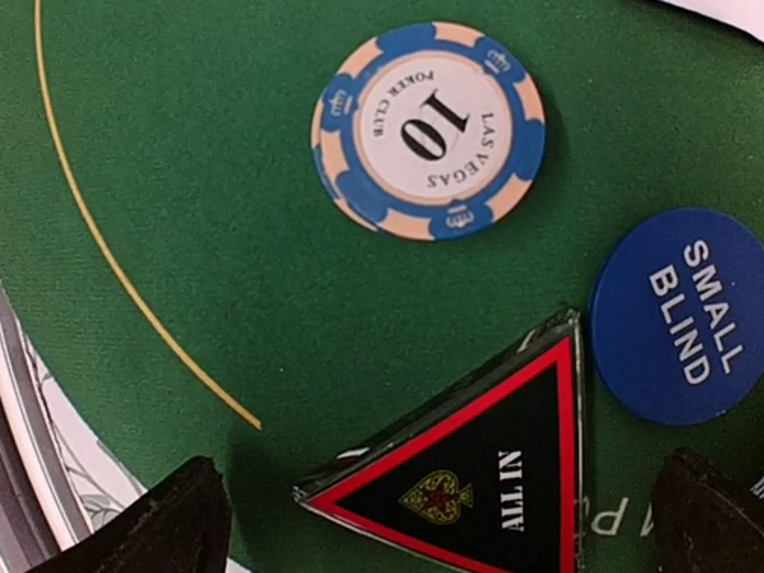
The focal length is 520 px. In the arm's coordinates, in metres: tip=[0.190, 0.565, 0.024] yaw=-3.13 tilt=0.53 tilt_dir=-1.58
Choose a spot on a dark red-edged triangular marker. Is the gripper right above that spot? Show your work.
Dark red-edged triangular marker: at (470, 484)
Where the gripper would land: (441, 488)
Offset right in the image ≈ 0.006 m
Offset up in the image ≈ 0.001 m
Image right, in the arm's axes = (cos(yaw), sin(yaw)) = (cos(-3.13), sin(-3.13)) = (-1.000, -0.012)
Image up, in the arm's axes = (-sin(yaw), cos(yaw)) = (0.012, -1.000)
Move = offset right × image right + offset up × image up = 0.006 × (-1.000, -0.012) + 0.001 × (0.012, -1.000) = (-0.006, -0.001) m
New position = tip + move = (0.190, 0.565) + (-0.006, -0.001) = (0.184, 0.564) m
Length of the move = √((-0.006)² + (-0.001)²) = 0.006 m
Lined up (within 0.02 m)? 0.006 < 0.02, so yes
